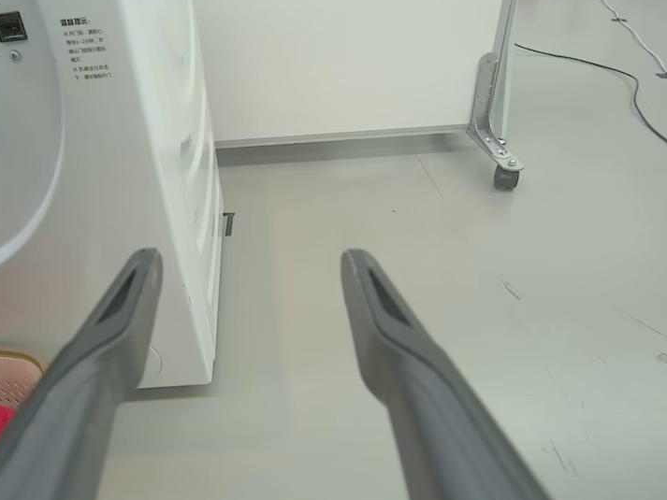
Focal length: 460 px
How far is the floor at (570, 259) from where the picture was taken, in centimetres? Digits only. 82.9
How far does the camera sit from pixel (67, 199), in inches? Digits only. 15.0
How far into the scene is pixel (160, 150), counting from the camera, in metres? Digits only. 0.384
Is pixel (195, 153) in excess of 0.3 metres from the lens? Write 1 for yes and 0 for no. 1
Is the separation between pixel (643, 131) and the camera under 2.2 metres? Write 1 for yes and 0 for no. 1
